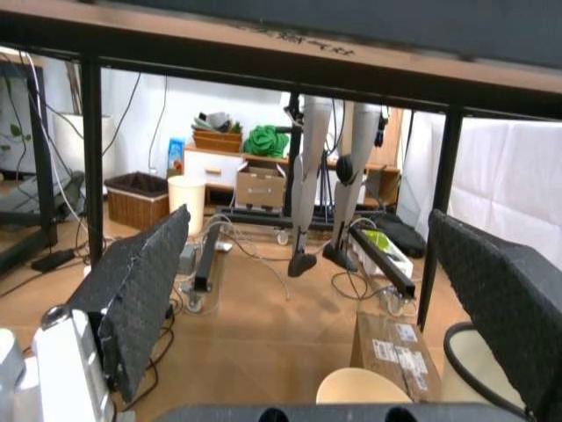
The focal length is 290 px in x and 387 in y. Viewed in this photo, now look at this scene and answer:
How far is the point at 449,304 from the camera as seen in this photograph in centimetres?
154.9

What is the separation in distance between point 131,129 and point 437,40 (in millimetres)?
2790

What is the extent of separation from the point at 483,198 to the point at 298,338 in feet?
4.015

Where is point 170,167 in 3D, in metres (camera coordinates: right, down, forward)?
(-0.929, -0.273, 2.419)

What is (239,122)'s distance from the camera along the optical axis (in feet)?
7.759

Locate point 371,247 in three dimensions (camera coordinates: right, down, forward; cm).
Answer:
(56.6, 17.1, 173.8)

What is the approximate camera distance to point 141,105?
8.214 feet

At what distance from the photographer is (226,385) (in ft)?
3.169

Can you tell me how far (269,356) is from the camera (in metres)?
1.101

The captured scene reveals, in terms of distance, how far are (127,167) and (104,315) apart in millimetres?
2880

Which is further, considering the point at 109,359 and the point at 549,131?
the point at 549,131

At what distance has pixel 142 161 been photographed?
2.596 metres

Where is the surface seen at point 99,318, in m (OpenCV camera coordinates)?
(-0.044, 0.020, 0.069)

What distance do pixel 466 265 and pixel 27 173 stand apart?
3.294 m

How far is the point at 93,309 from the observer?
0.068 m

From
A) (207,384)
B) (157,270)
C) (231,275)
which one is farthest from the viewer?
(231,275)

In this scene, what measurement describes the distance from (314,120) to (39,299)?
4.246 feet

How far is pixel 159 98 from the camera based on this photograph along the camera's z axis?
2.503 m

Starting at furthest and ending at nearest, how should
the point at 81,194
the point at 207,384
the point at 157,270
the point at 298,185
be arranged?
1. the point at 81,194
2. the point at 298,185
3. the point at 207,384
4. the point at 157,270

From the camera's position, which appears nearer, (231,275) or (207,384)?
(207,384)

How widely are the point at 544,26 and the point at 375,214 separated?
209.2 cm

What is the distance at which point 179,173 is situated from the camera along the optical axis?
238.3 centimetres

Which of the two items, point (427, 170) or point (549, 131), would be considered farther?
point (427, 170)
